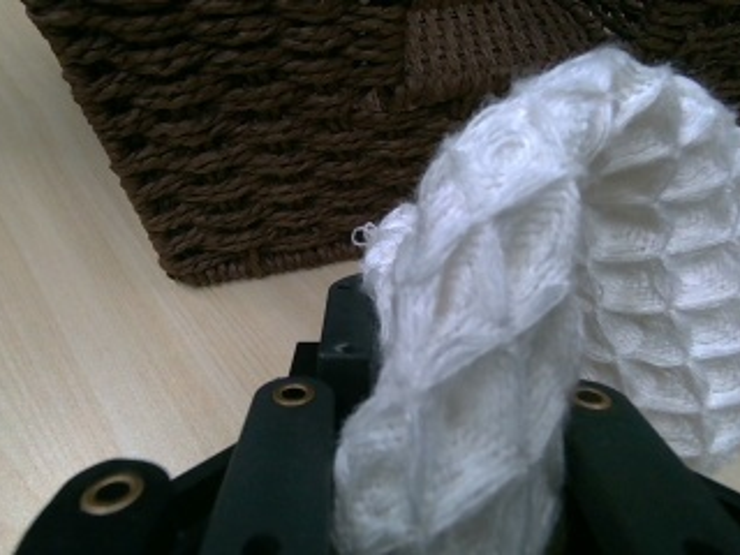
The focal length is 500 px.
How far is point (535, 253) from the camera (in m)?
0.064
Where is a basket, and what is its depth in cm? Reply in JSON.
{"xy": [271, 107], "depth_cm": 15.2}
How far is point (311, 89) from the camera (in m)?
0.151
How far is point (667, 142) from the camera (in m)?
0.077
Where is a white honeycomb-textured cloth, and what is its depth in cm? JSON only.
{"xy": [593, 250], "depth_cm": 9.1}
